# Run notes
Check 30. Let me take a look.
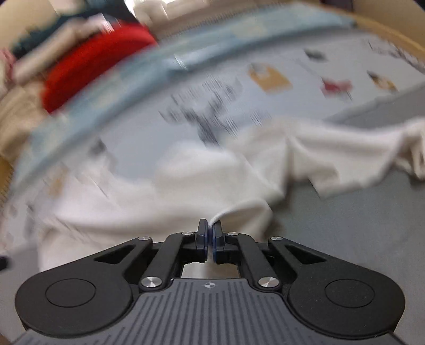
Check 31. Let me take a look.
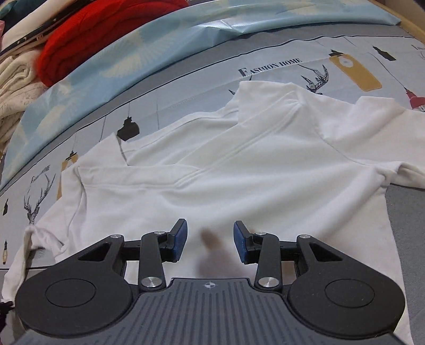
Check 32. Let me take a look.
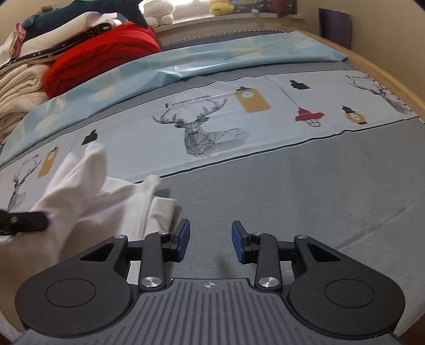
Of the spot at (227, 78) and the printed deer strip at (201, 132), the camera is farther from the spot at (227, 78).
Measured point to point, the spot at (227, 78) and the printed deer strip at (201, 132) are 27.6 centimeters apart.
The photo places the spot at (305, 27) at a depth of 97.6 centimeters.
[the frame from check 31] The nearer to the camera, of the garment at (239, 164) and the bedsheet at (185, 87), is the garment.
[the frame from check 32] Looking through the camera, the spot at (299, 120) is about 37.9 centimeters away.
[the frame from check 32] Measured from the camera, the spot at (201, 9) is 103.8 centimeters away.
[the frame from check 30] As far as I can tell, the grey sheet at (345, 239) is 16.7 centimeters from the camera.
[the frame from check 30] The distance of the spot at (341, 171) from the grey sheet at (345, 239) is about 8.2 centimeters.
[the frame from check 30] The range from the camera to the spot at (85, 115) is 62.2 centimeters.
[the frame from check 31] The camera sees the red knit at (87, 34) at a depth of 40.1 centimeters.
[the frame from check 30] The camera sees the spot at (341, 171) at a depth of 20.3 centimeters.
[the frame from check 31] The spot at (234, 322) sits 4.2 centimeters from the camera.
